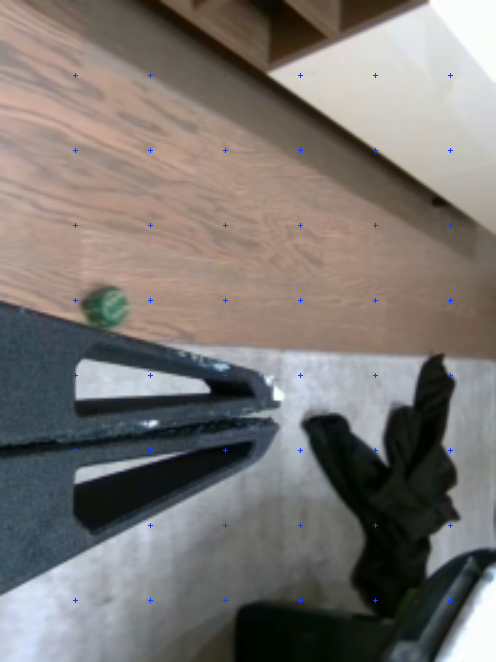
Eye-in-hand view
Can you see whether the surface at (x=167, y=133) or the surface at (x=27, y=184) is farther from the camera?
the surface at (x=167, y=133)
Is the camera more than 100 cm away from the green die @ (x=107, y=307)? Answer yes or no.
no
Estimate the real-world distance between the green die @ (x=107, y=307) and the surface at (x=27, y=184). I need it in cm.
roughly 19.8 cm
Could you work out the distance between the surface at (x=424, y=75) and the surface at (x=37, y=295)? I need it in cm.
roughly 71.0 cm
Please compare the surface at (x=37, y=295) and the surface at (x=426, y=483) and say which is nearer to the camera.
the surface at (x=37, y=295)
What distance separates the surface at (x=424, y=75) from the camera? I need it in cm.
roughly 99.4 cm
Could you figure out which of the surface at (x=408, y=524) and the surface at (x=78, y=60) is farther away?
the surface at (x=408, y=524)
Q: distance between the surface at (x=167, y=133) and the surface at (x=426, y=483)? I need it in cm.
roughly 103.5 cm
